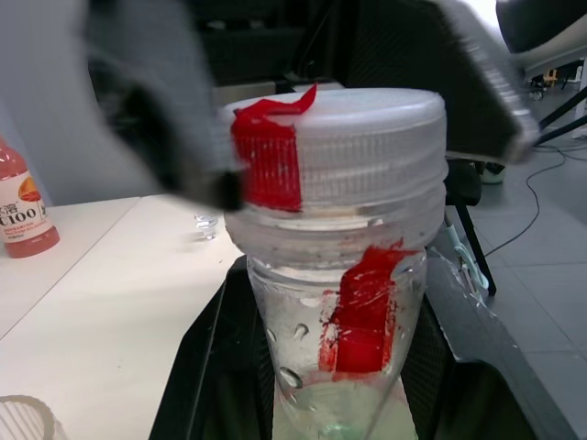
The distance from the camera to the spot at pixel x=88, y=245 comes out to 49.5 centimeters.
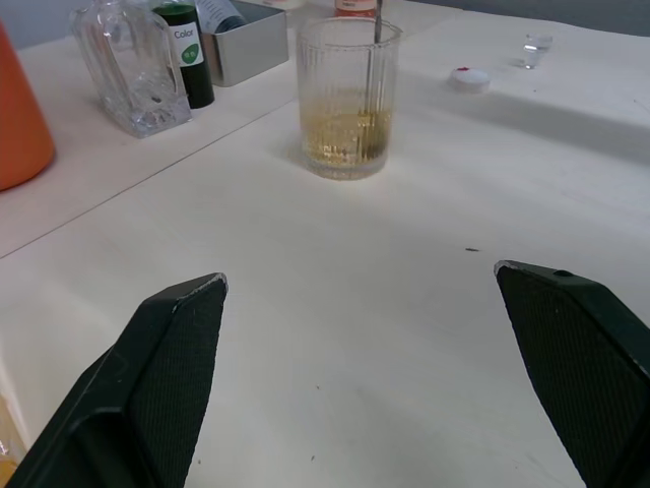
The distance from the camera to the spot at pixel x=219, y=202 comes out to 28.7 centimeters.
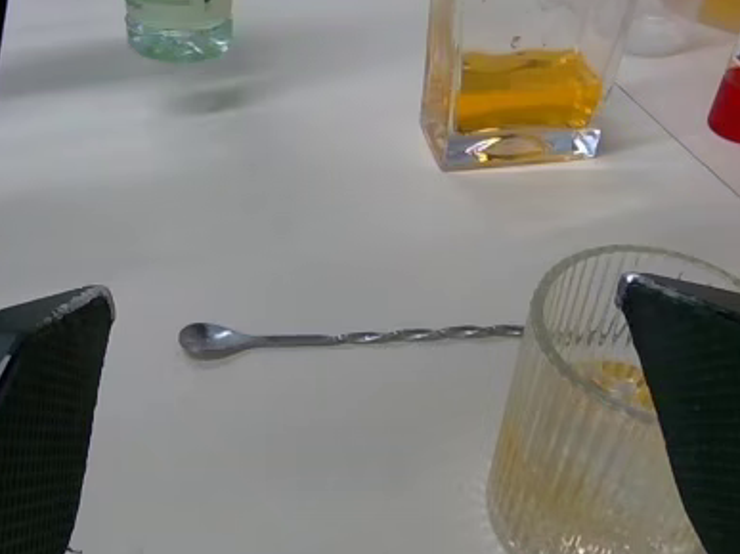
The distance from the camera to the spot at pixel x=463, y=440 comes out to 29.1 centimeters.
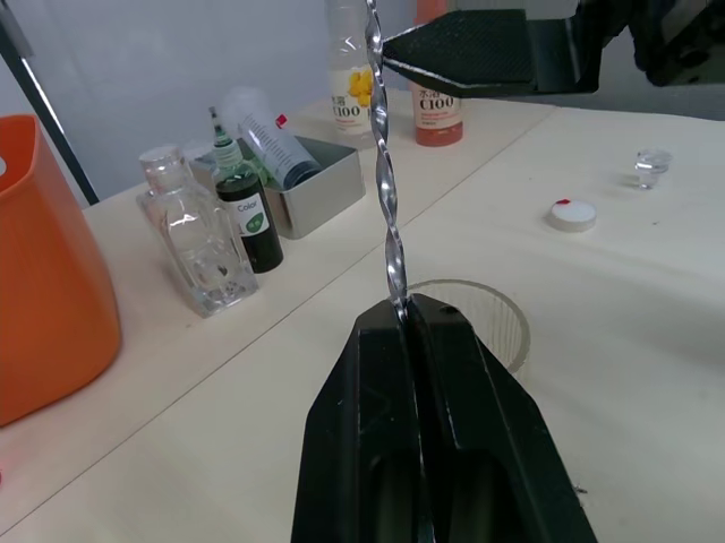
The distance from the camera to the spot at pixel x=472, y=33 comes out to 13.8 centimeters.
